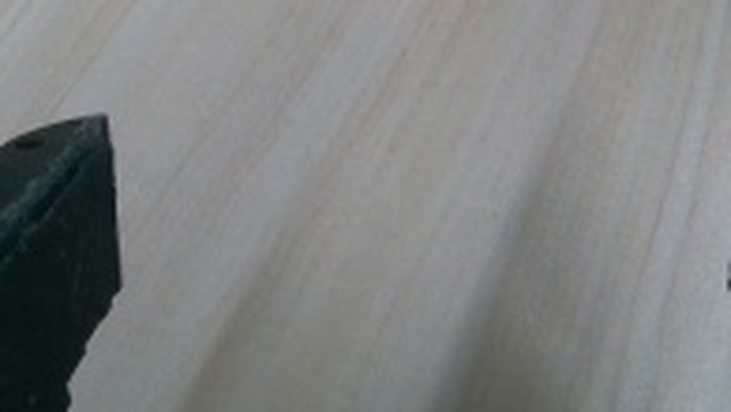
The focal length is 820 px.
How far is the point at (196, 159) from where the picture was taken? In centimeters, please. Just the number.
14.2
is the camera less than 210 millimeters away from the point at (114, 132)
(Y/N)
Y
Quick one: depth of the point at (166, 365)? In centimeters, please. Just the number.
13.0
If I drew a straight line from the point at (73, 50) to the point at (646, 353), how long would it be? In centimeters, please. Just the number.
11.3
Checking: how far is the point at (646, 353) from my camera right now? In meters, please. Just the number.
0.135
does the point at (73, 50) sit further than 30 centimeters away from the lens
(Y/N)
N
